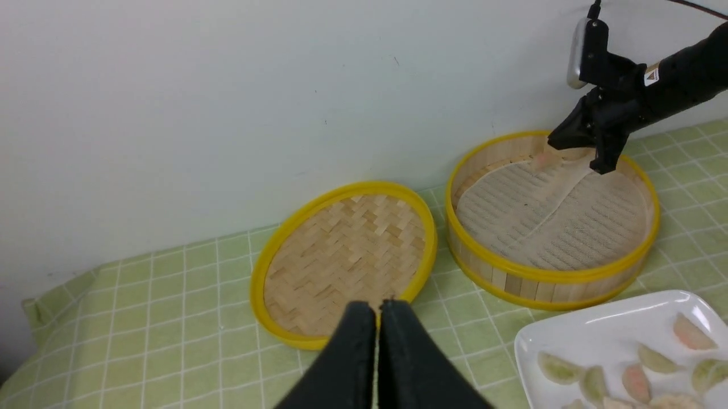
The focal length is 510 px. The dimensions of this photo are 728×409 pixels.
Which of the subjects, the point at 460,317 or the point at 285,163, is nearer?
the point at 460,317

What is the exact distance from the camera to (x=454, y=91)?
67.2cm

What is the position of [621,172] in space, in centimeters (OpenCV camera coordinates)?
(33.3, -4.9, 67.2)

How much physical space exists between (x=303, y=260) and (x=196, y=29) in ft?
1.052

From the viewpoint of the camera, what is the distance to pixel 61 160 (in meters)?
0.629

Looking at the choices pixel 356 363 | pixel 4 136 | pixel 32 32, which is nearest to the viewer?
pixel 356 363

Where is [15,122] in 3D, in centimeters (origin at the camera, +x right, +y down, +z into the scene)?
(-39.7, -10.0, 58.3)

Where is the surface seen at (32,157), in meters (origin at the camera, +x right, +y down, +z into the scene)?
(-0.401, -0.064, 0.619)

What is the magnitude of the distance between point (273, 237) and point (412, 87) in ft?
0.929

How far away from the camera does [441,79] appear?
2.149 ft

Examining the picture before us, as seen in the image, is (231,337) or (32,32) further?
(231,337)

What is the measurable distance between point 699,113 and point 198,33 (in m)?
0.747

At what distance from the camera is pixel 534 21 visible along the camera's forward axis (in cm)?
62.1

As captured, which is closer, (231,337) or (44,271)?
(231,337)

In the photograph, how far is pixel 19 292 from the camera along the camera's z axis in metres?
0.774

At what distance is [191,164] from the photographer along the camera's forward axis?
2.202 feet

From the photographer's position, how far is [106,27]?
0.528 metres

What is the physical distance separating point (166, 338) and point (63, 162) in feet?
0.833

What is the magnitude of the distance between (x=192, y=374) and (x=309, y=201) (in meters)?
0.281

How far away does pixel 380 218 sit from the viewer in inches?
27.45

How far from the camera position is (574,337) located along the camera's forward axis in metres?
0.577

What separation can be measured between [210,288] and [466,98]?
43.3 cm

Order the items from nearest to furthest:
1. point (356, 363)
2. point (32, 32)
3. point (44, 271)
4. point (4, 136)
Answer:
point (356, 363), point (32, 32), point (4, 136), point (44, 271)
